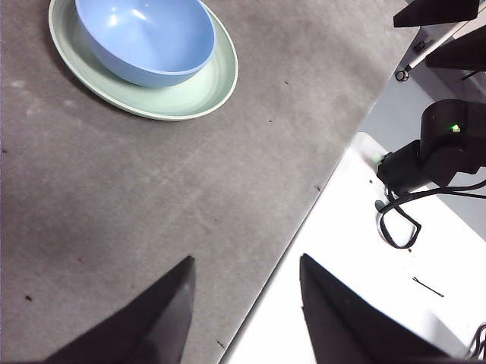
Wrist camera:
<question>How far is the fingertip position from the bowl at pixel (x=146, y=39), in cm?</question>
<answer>about 35.4 centimetres</answer>
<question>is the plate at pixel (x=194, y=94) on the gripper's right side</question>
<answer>no</answer>
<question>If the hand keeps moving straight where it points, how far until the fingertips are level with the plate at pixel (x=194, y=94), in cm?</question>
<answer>about 30.6 centimetres</answer>
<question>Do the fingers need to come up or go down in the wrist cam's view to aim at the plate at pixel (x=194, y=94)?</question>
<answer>up</answer>
